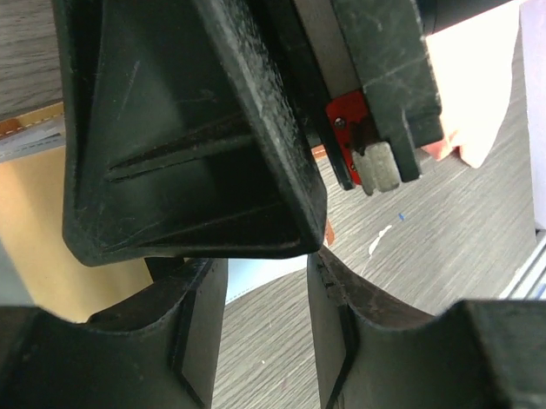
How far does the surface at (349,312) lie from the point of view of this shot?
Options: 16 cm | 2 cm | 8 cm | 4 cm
8 cm
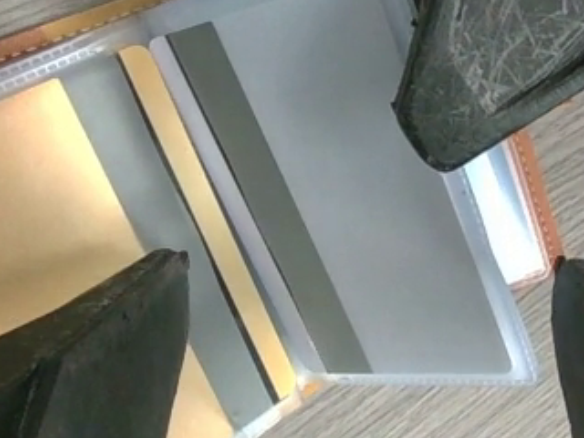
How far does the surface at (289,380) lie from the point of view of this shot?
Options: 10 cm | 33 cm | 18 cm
18 cm
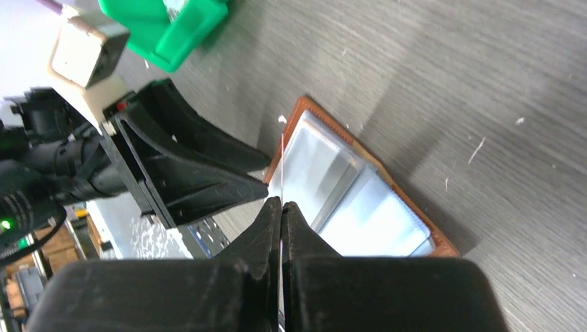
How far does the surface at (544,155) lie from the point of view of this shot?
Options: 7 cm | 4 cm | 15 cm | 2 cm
15 cm
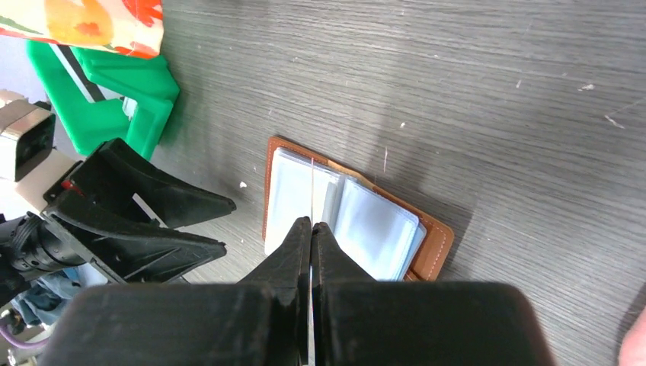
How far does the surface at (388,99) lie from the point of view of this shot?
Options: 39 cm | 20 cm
20 cm
